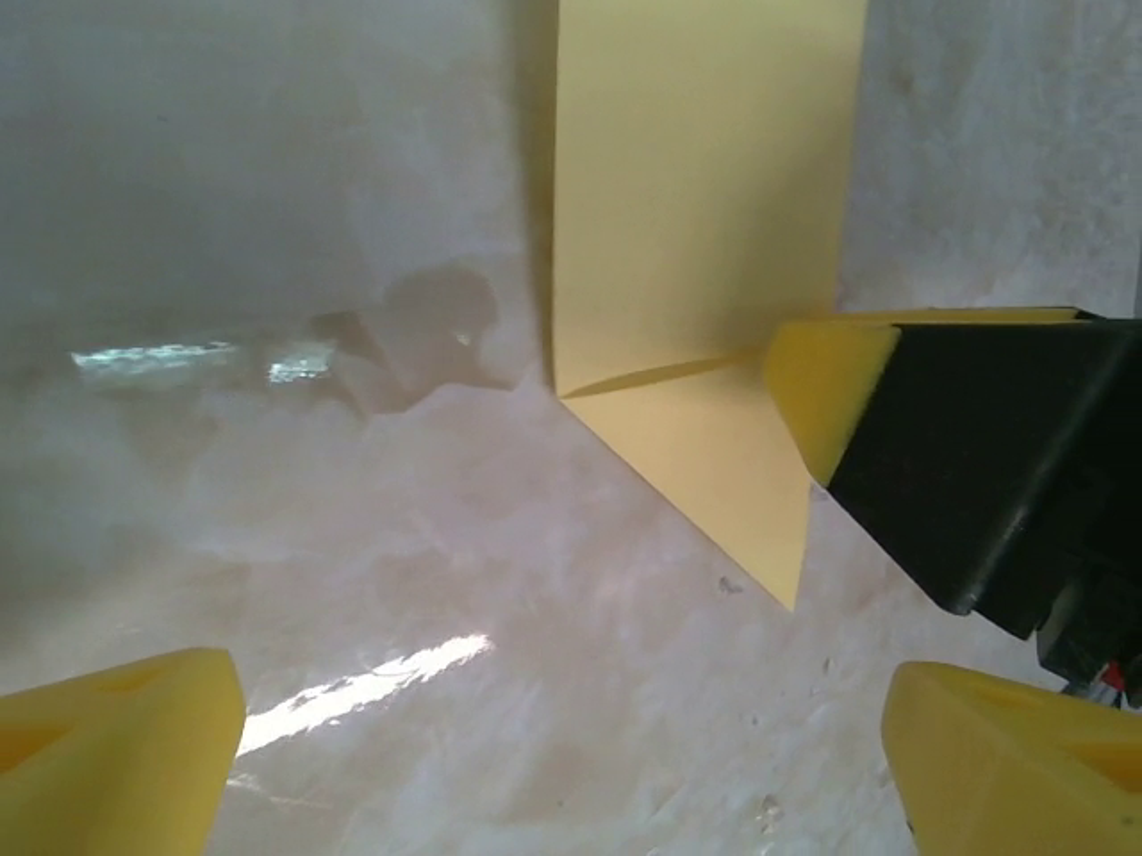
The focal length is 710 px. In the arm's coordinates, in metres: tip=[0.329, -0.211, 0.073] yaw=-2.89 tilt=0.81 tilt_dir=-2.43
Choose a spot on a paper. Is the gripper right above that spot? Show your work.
Paper: pixel (703, 132)
Going straight down, the gripper lands at: (360, 581)
Error right in the picture ≈ 0.086 m
Error up in the picture ≈ 0.097 m
Picture right, in the arm's axes = (cos(yaw), sin(yaw)) = (cos(-2.89), sin(-2.89)) = (-0.969, -0.249)
Picture up, in the arm's axes = (-sin(yaw), cos(yaw)) = (0.249, -0.969)
Move = error right × picture right + error up × picture up = 0.086 × (-0.969, -0.249) + 0.097 × (0.249, -0.969) = (-0.059, -0.115) m
Target = tip + move = (0.329, -0.211) + (-0.059, -0.115) = (0.270, -0.326) m
Length of the move = √((-0.059)² + (-0.115)²) = 0.129 m
Lined up (within 0.02 m)? 0.129 ≥ 0.02, so no
